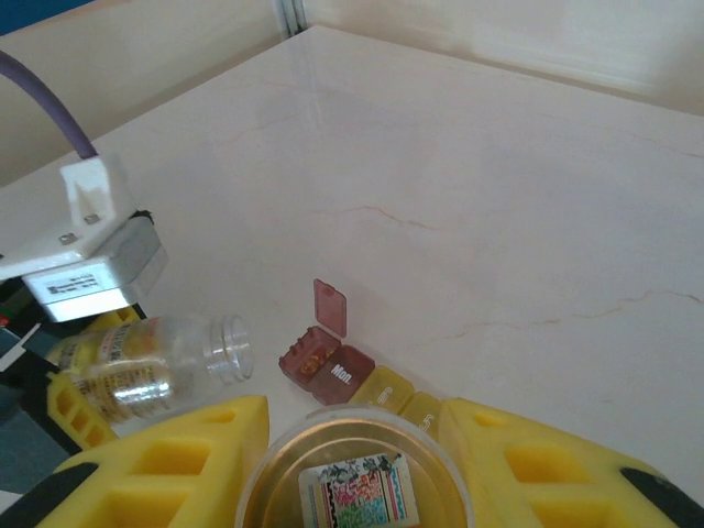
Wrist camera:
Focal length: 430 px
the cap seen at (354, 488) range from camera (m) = 0.071
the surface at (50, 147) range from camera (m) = 0.613
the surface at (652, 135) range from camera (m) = 0.414
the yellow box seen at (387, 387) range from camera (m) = 0.259
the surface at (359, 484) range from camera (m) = 0.071
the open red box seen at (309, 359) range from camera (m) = 0.282
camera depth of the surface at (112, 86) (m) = 0.635
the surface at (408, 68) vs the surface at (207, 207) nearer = surface at (207, 207)
